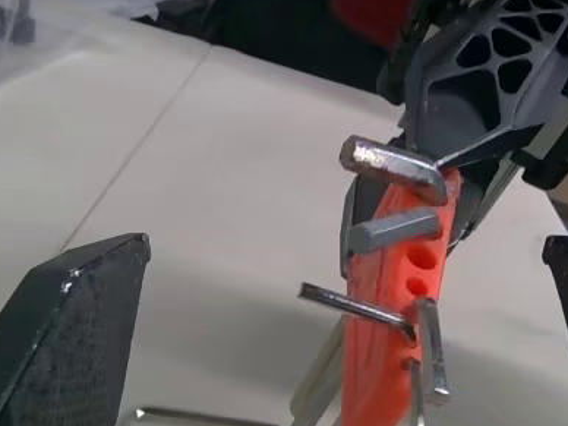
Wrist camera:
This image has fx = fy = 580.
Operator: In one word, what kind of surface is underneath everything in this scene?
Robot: Table
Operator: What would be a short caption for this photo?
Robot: Robot gripper holding hex key set
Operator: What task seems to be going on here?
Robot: Robot grippers seem to be handling an orange holder to sort or insert hex keys.
Operator: Which is closer to the camera if you compare the spot at (120,191) and the hex key holder at (388,337)?
Robot: The hex key holder at (388,337).
